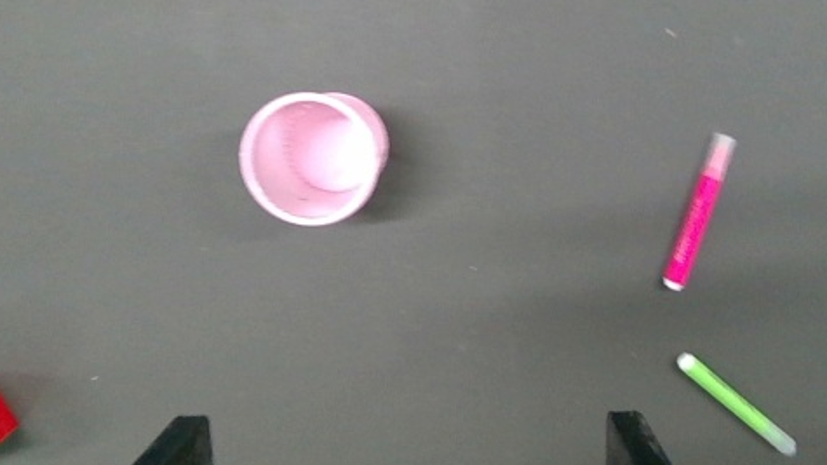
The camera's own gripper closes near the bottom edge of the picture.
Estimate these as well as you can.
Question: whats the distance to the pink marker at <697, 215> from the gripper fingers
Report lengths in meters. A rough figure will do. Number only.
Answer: 0.44

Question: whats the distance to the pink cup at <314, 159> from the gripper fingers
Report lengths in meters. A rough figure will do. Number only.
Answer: 0.41

